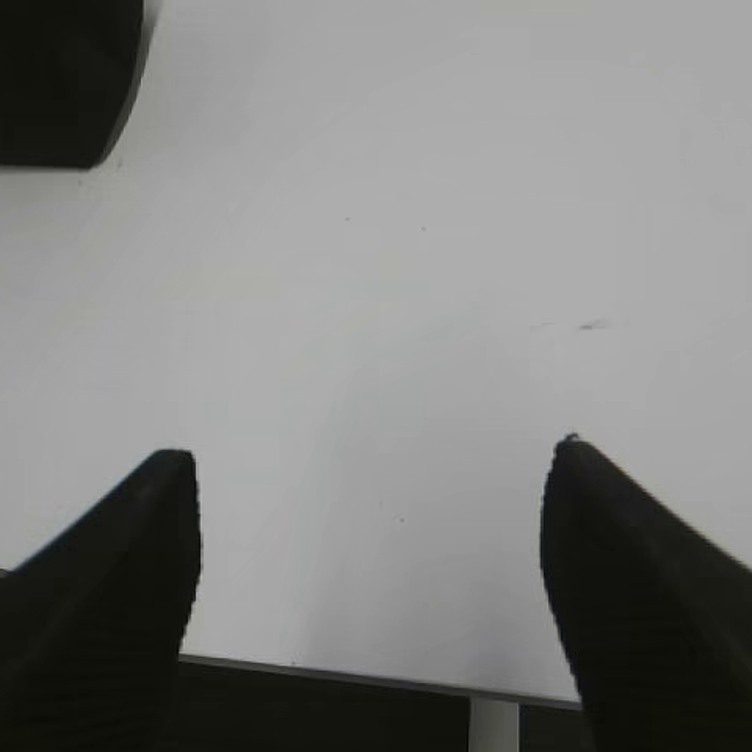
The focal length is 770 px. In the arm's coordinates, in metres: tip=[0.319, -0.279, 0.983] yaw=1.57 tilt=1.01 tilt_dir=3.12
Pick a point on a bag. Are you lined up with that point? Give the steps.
Bag: pixel (5, 80)
Going straight down, the gripper lands at: (350, 713)
Error right in the picture: about -0.178 m
Error up in the picture: about 0.290 m
Picture right, in the arm's axes = (cos(yaw), sin(yaw)) = (cos(1.57), sin(1.57)) = (0.001, 1.000)
Picture up, in the arm's axes = (-sin(yaw), cos(yaw)) = (-1.000, 0.001)
Move = error right * picture right + error up * picture up = -0.178 * (0.001, 1.000) + 0.290 * (-1.000, 0.001) = (-0.290, -0.178) m
New position = tip + move = (0.319, -0.279) + (-0.290, -0.178) = (0.029, -0.457) m
Distance to move = sqrt((-0.290)^2 + (-0.178)^2) = 0.340 m
Lined up (within 0.02 m)? 0.340 >= 0.02, so no
